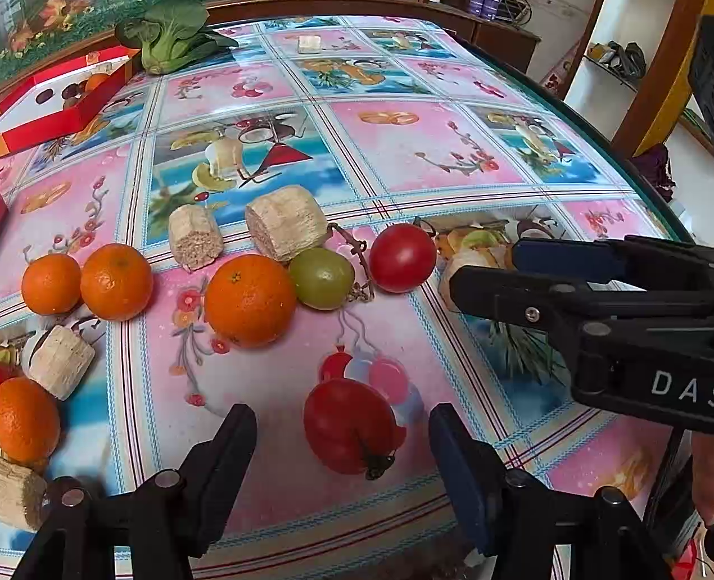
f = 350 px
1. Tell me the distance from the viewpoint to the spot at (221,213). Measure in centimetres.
About 18.1 centimetres.
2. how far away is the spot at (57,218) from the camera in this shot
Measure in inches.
About 6.7 inches.
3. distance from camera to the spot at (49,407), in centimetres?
About 9.1 centimetres.
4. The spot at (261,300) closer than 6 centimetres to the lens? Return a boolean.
False
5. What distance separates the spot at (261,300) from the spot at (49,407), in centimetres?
About 10.1 centimetres.
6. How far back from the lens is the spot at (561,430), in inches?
About 5.0 inches.
